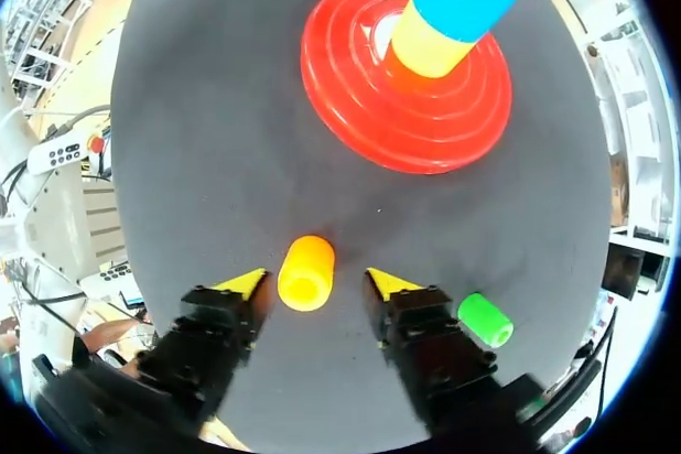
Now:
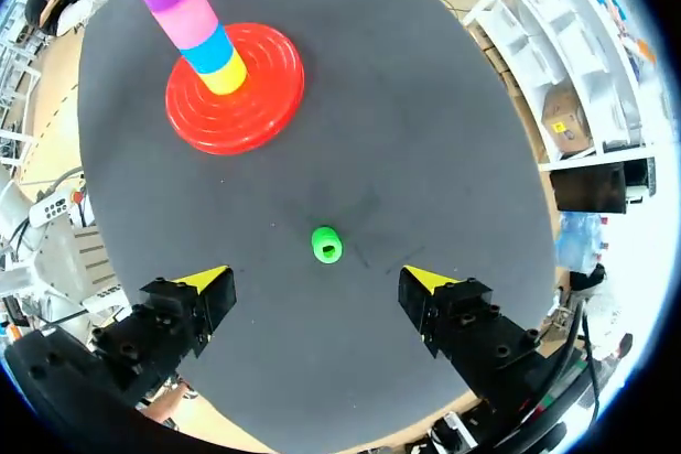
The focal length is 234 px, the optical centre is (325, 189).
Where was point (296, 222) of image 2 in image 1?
[455, 283]
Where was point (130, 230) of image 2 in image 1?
[174, 234]
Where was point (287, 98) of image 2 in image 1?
[500, 123]
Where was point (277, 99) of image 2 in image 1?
[491, 119]
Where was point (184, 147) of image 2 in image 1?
[319, 129]
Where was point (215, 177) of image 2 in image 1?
[368, 199]
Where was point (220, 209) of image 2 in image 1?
[363, 251]
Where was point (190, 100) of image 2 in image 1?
[358, 57]
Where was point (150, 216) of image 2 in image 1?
[220, 225]
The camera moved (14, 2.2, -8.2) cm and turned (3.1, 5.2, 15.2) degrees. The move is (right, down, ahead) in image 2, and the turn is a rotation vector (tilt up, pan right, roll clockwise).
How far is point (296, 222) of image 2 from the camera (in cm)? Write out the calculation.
Same point in image 1: (455, 283)
Lens distortion: too large to triangulate
Depth ≈ 24.6 cm
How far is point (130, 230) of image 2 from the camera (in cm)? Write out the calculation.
Same point in image 1: (174, 234)
Lens distortion: too large to triangulate
Depth ≈ 22.9 cm
